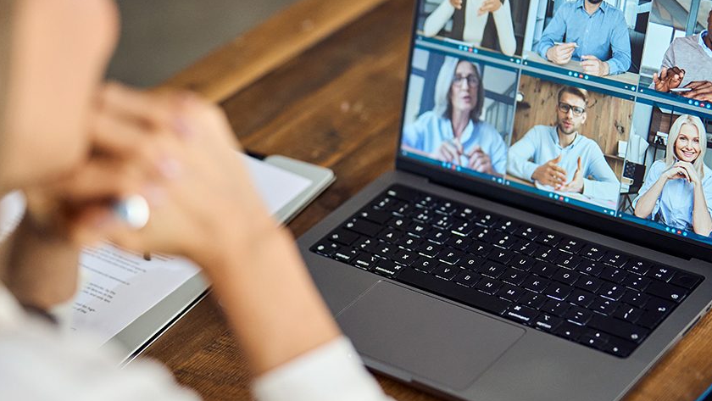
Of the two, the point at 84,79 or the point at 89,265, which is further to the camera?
the point at 89,265

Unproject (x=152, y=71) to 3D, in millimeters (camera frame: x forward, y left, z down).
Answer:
(3247, 551, -349)

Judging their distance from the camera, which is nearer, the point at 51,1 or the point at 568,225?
the point at 51,1

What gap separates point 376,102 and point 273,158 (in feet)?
0.53

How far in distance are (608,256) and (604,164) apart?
0.26ft

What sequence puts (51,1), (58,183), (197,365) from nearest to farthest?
1. (51,1)
2. (58,183)
3. (197,365)

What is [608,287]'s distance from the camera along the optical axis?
1.00m

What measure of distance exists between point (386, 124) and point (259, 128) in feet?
0.45

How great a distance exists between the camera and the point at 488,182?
1.11 m

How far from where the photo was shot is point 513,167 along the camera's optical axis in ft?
3.59

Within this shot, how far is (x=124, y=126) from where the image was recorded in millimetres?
765

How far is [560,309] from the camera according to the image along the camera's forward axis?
982mm

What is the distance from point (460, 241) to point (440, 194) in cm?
7

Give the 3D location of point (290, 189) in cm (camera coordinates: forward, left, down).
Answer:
(117, 6, -1)

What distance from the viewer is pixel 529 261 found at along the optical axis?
1.04m

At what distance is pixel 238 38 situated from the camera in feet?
4.90

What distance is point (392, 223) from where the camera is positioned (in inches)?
43.4

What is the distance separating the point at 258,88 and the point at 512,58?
1.29 ft

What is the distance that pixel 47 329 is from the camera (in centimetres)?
66

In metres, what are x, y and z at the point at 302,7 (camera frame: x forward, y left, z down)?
(1.53, 0.07, -0.25)

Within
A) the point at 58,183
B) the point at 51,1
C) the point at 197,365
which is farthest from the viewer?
the point at 197,365

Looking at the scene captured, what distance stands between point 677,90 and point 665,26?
0.18 ft
